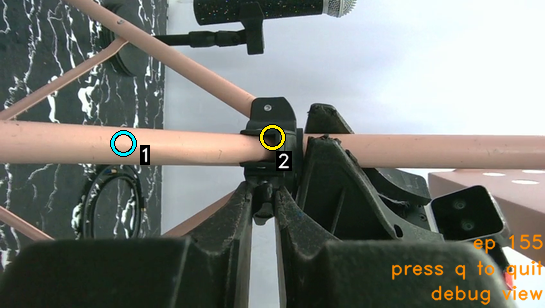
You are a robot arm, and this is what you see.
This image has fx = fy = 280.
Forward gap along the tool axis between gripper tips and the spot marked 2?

10 mm more.

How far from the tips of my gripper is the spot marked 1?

My estimate: 73 mm.

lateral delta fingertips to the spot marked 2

Probably 5 mm right.

